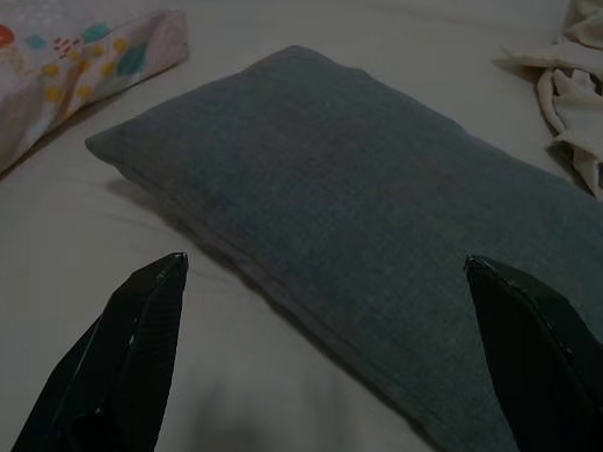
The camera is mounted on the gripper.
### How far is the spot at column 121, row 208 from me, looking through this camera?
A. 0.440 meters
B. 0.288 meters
A. 0.440 meters

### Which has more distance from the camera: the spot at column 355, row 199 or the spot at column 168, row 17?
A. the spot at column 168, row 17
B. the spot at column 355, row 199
A. the spot at column 168, row 17

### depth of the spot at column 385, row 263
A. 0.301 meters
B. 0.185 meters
A. 0.301 meters

